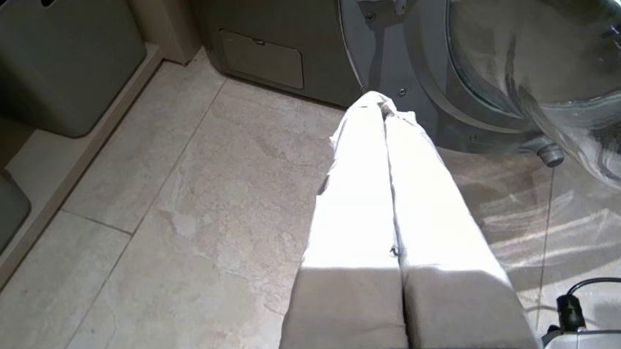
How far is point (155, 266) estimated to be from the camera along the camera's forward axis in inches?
33.32

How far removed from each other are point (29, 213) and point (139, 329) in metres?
0.285

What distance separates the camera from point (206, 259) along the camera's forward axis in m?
0.847

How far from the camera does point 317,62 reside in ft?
2.838

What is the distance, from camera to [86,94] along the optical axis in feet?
2.837

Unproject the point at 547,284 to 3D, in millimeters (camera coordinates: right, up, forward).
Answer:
(400, -186, 792)

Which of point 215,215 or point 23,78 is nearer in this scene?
point 23,78

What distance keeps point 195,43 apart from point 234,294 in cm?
55.9

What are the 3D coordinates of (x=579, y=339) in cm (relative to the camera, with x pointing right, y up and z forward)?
(28.9, -17.8, 50.6)

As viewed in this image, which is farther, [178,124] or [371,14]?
[178,124]

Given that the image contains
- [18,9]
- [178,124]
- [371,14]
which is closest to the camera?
[371,14]

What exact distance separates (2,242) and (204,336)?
14.47 inches

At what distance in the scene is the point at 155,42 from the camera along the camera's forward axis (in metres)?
1.012

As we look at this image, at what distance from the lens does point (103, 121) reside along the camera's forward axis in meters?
0.940

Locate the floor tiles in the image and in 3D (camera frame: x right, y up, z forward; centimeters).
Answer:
(200, 182), at (-20.8, -1.4, 92.1)

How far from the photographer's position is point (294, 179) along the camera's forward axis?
91.1 centimetres

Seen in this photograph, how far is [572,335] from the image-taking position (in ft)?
1.672

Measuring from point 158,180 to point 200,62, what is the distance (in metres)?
0.297
